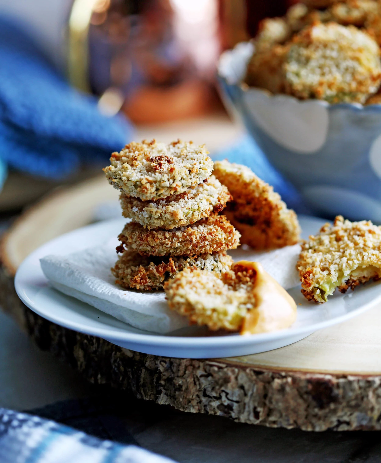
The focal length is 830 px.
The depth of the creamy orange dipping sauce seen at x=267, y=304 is 305 mm.
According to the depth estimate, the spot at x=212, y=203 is 330 mm from the camera.
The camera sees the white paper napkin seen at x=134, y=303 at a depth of 318 mm.
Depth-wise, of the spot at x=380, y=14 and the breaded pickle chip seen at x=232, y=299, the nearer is the breaded pickle chip seen at x=232, y=299.
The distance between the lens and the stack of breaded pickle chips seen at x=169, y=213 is 319 mm.
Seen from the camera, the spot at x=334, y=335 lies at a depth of 339 mm.
